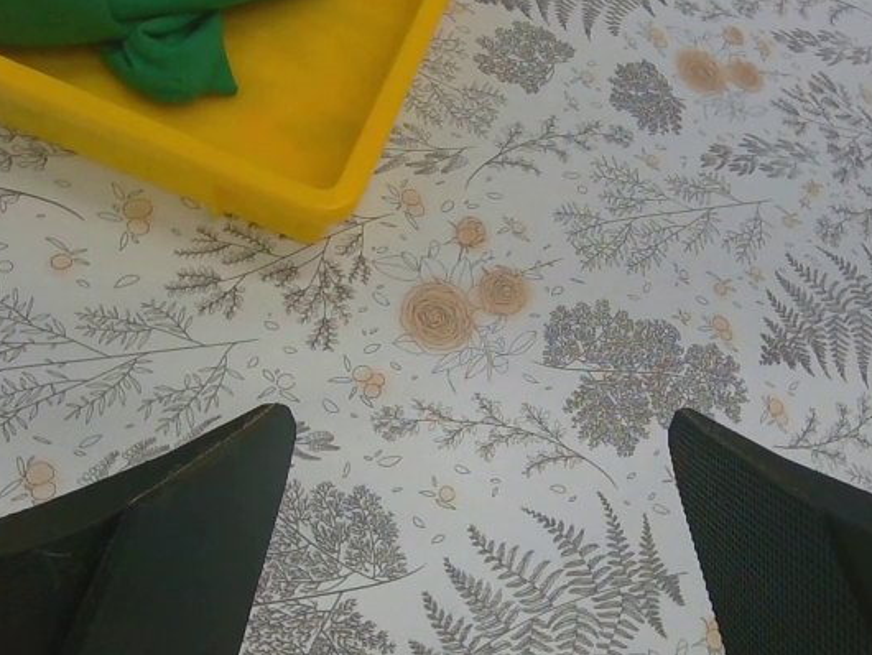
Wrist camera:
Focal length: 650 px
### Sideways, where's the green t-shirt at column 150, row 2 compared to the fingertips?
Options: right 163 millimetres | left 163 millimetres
left 163 millimetres

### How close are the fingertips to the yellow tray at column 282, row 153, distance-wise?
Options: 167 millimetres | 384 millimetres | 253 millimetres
253 millimetres

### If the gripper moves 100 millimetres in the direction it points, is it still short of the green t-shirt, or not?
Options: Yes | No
Yes

